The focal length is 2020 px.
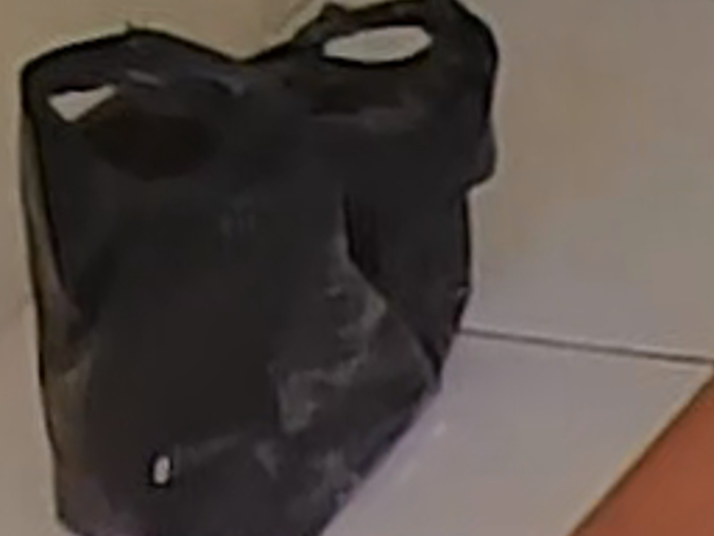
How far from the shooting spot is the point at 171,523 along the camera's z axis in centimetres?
88.3

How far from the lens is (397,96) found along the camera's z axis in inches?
37.34

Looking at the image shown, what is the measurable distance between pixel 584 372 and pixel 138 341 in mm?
245

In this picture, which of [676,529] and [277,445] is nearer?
[676,529]

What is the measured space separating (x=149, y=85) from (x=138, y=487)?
0.606 ft

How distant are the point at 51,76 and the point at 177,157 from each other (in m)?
0.058

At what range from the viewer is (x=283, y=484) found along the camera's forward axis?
0.890 meters

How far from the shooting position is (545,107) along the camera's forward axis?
1212 millimetres

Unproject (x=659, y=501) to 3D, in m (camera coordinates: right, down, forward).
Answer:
(0.060, 0.046, 0.397)

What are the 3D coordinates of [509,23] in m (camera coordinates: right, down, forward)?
(0.091, -0.147, 1.207)

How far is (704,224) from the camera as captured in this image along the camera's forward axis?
123.4 centimetres

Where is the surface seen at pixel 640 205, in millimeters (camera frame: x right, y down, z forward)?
(173, -38, 1224)

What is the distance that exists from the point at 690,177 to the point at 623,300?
0.283ft

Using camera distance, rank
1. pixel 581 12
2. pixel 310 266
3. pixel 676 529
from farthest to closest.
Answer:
pixel 581 12 > pixel 310 266 > pixel 676 529

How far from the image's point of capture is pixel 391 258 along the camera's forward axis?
93.8 centimetres

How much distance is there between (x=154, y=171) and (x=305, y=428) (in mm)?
146

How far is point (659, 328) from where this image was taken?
1.243m

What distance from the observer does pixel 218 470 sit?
0.869 meters

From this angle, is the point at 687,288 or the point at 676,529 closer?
the point at 676,529

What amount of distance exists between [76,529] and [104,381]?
9.3 cm

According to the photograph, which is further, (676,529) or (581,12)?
(581,12)

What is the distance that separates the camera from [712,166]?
4.014 ft

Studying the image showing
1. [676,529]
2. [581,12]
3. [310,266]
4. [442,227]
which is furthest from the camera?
[581,12]
